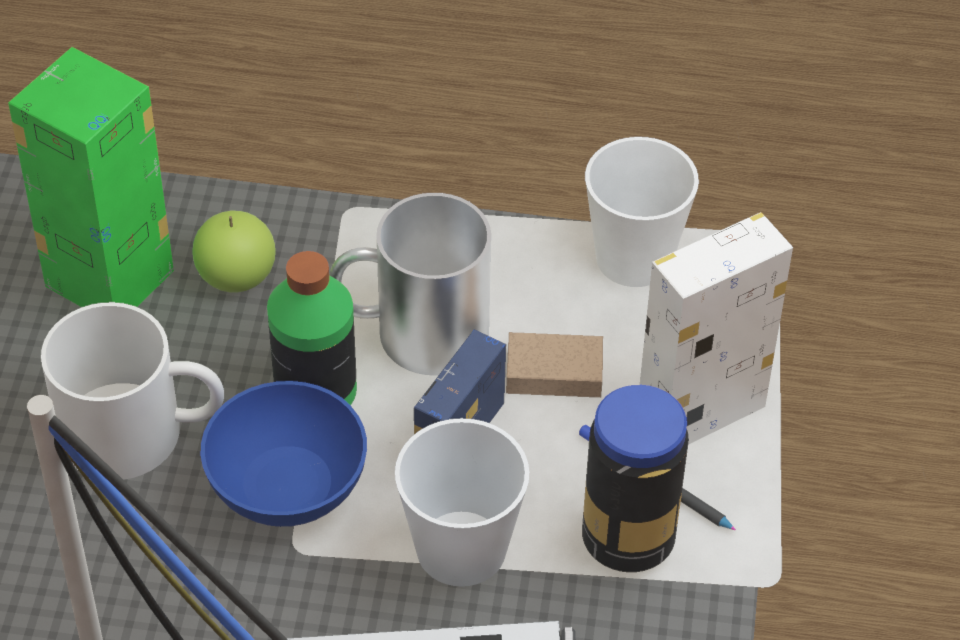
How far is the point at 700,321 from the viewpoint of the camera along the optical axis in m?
1.615

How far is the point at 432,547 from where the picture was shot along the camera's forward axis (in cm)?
160.6

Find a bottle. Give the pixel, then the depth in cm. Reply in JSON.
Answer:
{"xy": [313, 327], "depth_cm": 166.1}

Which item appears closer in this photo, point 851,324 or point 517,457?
point 517,457

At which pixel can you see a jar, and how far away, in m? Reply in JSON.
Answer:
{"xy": [634, 478], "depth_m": 1.563}

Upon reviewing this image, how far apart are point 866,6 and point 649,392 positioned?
158.1cm

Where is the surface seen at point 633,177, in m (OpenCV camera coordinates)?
(0.119, -0.111, 1.823)

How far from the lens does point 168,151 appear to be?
2.866 metres

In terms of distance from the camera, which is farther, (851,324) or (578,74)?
(578,74)

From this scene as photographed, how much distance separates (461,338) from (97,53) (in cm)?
136.4

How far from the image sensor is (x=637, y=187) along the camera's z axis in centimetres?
182.9

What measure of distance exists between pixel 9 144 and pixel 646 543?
57.96 inches

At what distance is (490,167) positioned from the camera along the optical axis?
2.855 metres

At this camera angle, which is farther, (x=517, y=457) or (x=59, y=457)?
(x=517, y=457)

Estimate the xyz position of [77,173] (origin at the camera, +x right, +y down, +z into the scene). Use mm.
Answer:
(-287, -104, 1671)

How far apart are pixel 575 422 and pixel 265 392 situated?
23.1cm

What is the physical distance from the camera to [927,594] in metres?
2.471

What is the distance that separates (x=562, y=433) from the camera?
1.734 metres

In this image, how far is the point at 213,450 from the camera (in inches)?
66.18
